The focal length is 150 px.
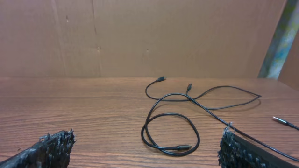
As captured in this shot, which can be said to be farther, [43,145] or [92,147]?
[92,147]

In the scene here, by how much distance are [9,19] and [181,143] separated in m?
0.71

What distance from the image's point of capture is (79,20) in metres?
0.54

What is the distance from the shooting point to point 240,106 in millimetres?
449

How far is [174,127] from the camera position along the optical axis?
367mm

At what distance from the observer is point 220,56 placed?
0.60 metres

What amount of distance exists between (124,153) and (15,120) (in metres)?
0.31

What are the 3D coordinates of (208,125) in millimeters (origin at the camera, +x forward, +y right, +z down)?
(373, 149, 104)

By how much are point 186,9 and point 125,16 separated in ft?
0.70

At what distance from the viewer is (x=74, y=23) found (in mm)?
546

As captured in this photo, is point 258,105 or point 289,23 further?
point 289,23

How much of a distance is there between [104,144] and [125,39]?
39.1cm

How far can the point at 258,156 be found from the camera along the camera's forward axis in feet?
0.21

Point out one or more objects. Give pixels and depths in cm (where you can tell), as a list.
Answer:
- looped cable [181, 148]
- brown cardboard wall [139, 37]: 57.1 cm

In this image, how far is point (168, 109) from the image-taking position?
1.416 feet

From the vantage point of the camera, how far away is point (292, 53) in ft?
1.82

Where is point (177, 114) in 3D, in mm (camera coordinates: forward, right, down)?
(402, 79, 83)

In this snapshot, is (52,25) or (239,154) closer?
(239,154)
